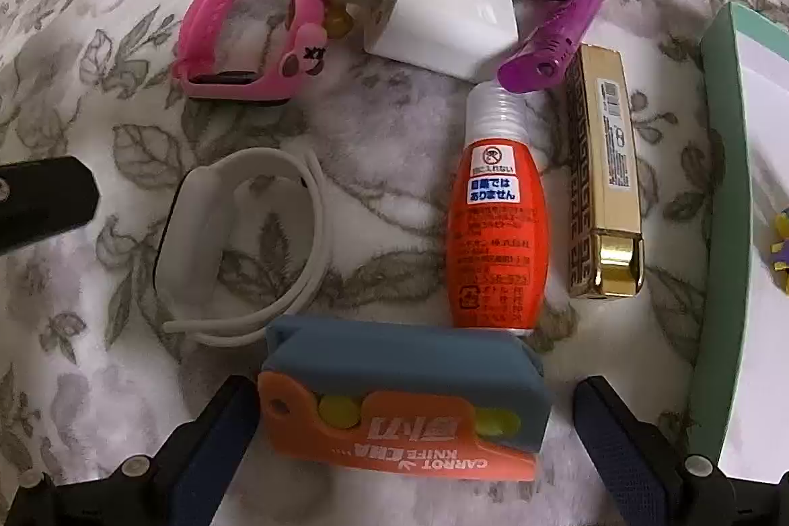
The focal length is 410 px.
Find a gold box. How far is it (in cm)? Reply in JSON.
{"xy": [604, 171], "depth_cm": 10.2}
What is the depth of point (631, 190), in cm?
10.1
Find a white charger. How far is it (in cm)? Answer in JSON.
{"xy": [449, 13], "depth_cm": 10.0}
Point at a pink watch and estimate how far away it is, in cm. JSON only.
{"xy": [244, 37], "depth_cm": 14.2}
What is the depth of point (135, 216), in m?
0.130
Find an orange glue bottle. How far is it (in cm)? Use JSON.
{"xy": [493, 222], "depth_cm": 10.2}
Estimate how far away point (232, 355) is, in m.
0.118
